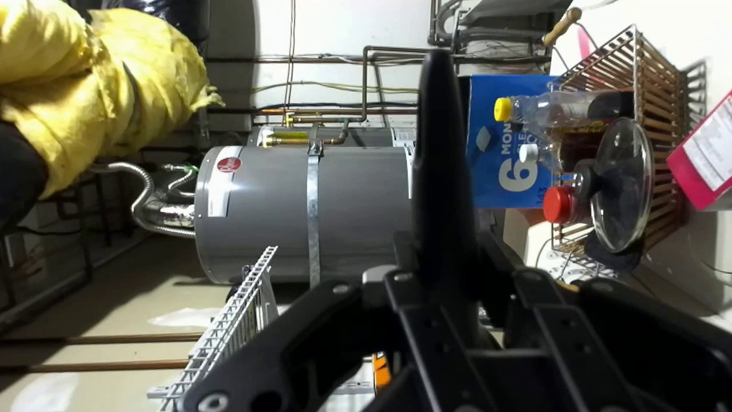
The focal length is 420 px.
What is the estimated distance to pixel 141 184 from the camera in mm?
1899

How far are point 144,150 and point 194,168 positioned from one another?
0.604 m

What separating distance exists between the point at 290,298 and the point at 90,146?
73.5 centimetres

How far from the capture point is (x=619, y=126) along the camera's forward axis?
579 mm

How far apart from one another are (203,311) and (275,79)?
1.313 meters

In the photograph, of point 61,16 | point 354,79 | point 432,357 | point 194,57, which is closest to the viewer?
point 432,357

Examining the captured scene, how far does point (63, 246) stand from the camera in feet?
5.340

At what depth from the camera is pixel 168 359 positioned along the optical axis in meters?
1.074

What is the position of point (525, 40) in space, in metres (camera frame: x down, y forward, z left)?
(-0.844, 2.096, -0.782)

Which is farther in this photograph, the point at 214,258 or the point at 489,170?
the point at 214,258

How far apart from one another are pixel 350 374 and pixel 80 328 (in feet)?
4.693

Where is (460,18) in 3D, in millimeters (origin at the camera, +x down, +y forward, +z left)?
(-939, 2060, -447)

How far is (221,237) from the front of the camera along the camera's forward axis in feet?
4.076

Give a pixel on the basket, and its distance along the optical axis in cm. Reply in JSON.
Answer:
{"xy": [665, 121], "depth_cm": 58.5}

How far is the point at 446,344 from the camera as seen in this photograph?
0.091 m

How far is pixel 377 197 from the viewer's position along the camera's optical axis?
126.9cm

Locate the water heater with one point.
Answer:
(366, 212)

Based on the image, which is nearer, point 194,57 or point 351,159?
point 351,159

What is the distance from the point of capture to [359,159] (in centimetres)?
133.6
